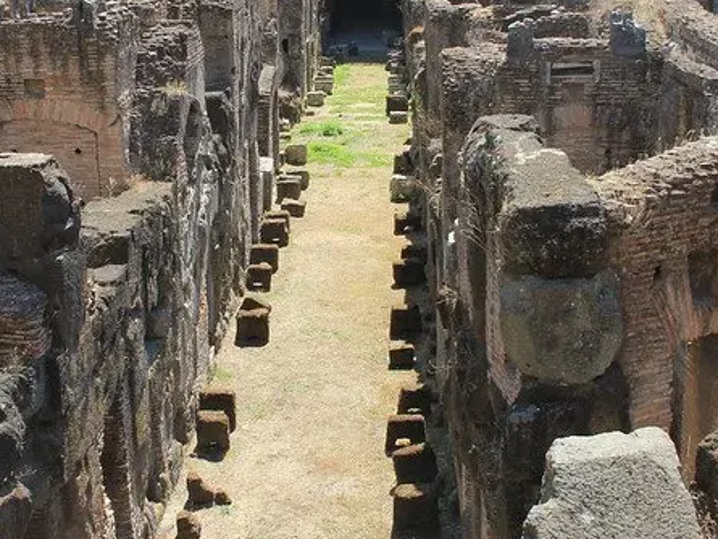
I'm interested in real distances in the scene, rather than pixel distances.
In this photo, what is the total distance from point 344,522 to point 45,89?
210 inches

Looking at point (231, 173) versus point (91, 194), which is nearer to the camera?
point (91, 194)

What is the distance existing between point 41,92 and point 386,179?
11.5 metres

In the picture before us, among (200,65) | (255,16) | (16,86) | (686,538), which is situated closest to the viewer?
(686,538)

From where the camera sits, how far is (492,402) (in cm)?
714

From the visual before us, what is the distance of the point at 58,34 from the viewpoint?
1211 cm

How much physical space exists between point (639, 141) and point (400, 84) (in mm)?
20373

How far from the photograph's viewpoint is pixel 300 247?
62.7 ft

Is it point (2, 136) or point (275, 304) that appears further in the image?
point (275, 304)

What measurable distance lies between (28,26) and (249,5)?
9440 millimetres

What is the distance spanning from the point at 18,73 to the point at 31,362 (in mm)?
5731

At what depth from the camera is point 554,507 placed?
14.6 feet

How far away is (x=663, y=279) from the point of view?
654 cm

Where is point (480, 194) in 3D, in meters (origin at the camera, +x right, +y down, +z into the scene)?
(0.77, -0.48, 7.70)

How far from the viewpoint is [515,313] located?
20.2ft

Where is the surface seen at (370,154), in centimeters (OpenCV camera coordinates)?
(24, -243, 2518)

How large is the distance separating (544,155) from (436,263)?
24.5 feet

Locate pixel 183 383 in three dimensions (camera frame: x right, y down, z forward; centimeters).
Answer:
(-181, 117, 1234)

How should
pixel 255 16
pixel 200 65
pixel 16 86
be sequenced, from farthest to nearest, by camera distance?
pixel 255 16 > pixel 200 65 > pixel 16 86

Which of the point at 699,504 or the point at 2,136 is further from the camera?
the point at 2,136

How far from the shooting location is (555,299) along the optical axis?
607 centimetres

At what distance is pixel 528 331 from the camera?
6161mm

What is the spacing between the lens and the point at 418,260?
17245mm
